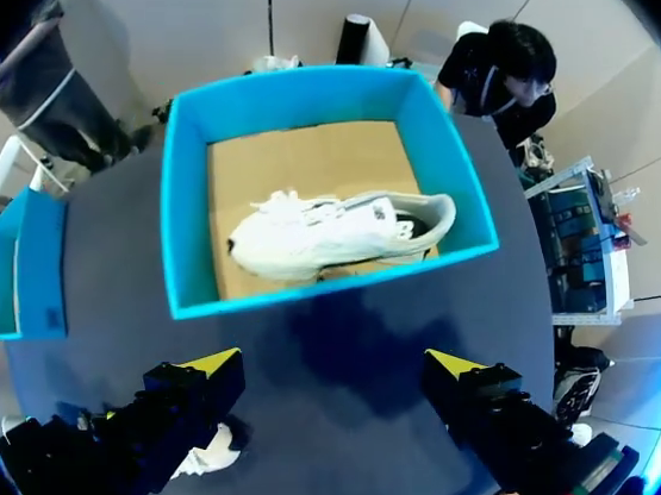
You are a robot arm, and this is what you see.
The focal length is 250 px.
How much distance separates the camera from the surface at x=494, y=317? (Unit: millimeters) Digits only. 388
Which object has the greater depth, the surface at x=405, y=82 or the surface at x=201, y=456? surface at x=405, y=82
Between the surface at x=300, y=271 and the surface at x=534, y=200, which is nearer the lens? surface at x=300, y=271
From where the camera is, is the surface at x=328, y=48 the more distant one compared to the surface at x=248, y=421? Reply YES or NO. YES
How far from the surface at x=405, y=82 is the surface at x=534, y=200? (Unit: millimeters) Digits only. 1312
